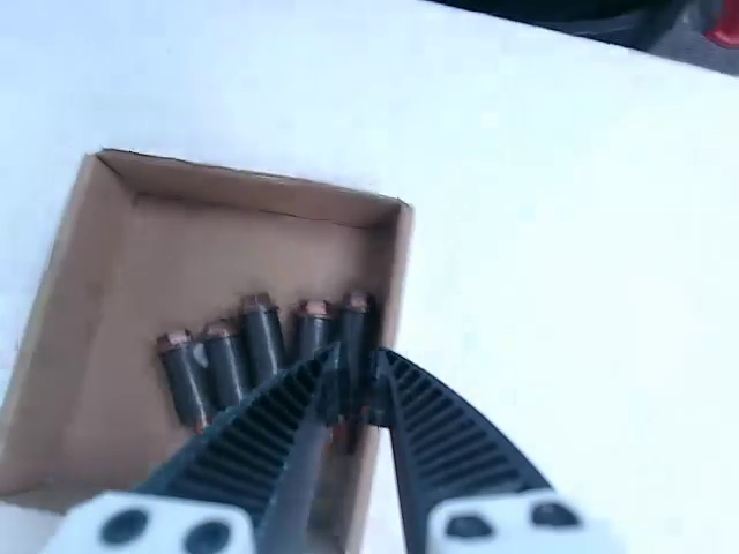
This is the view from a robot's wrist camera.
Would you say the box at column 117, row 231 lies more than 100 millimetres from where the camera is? Yes
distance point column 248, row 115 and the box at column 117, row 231 88 millimetres
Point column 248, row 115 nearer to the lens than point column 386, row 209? No
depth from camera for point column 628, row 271 263 millimetres
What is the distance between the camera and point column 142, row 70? 277 millimetres
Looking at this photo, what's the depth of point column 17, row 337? 249 millimetres
